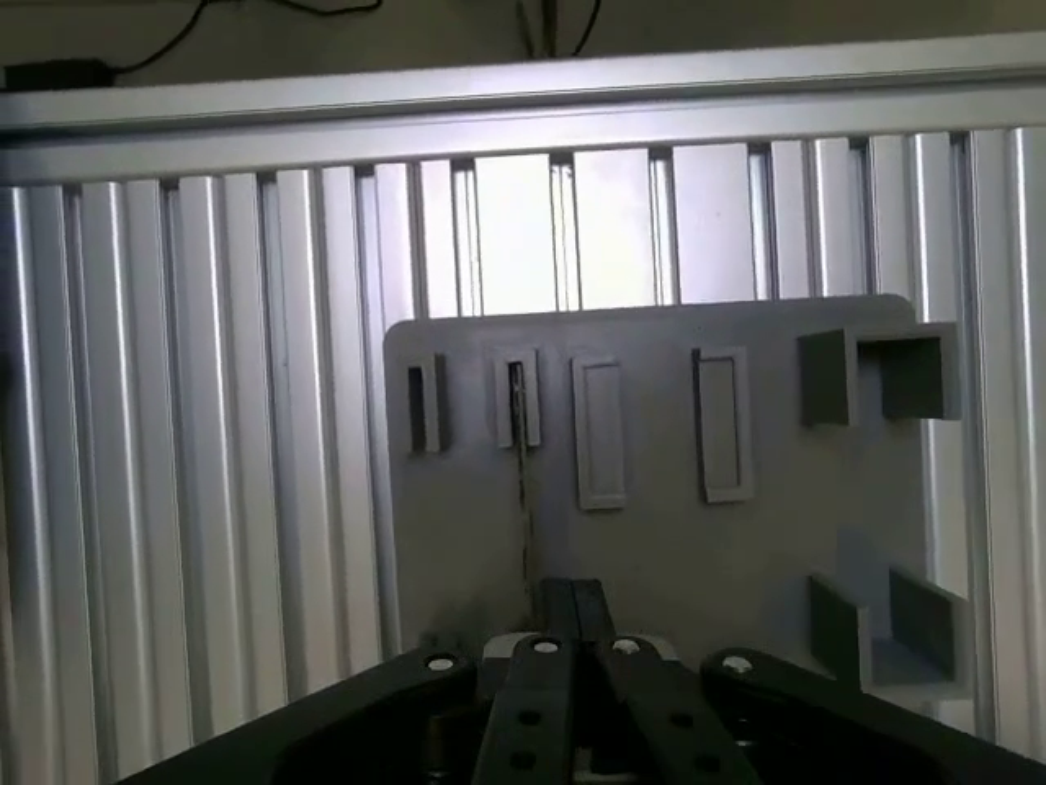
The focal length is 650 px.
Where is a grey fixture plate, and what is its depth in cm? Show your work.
Location: (724, 473)
Edge pixels: (395, 518), (922, 496)
Apparent span = sqrt((922 - 395)^2 + (518 - 496)^2) = 527 px
Physical span ≈ 20.6 cm
Distance from the camera = focal length * physical span / apparent span = 650 * 20.6 / 527 = 25.4 cm
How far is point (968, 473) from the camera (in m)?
0.256
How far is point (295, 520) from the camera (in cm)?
26.1
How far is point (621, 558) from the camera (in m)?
0.249
